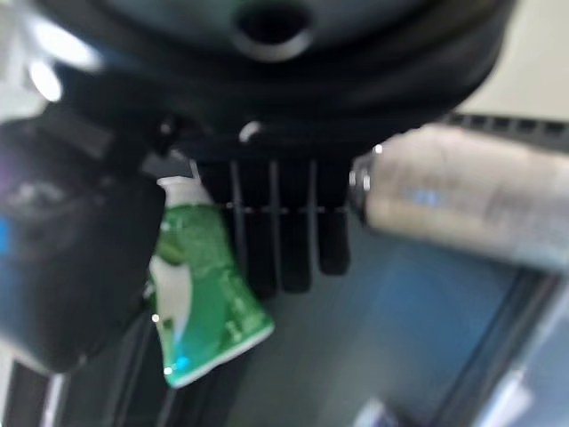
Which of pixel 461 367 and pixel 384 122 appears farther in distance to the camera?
pixel 461 367

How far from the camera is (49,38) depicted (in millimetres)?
42

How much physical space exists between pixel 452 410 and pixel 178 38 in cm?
39.5

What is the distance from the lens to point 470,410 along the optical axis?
0.278m

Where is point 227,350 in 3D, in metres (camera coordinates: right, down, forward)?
(-0.021, 0.046, 0.097)

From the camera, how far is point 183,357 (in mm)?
95

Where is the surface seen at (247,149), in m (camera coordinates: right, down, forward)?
(-0.011, -0.023, 0.084)

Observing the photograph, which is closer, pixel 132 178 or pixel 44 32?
pixel 44 32

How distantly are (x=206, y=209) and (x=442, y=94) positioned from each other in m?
0.090

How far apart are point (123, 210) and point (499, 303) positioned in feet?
1.147

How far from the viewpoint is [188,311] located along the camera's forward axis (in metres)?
0.098

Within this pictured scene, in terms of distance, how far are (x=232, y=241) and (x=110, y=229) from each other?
0.191 feet

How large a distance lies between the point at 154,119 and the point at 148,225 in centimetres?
2.9

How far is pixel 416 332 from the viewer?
330mm

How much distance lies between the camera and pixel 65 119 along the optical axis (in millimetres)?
57

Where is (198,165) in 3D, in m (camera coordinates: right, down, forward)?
(-0.035, -0.023, 0.109)

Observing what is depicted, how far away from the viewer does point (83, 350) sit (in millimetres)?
69

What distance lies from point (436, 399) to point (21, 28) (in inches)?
16.19

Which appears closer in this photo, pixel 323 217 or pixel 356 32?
pixel 356 32

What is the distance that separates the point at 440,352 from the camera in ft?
1.011

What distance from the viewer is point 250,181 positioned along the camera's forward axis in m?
0.113

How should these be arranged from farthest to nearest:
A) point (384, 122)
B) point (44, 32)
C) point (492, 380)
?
point (492, 380) → point (384, 122) → point (44, 32)

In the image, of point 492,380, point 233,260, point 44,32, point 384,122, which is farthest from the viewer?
point 492,380
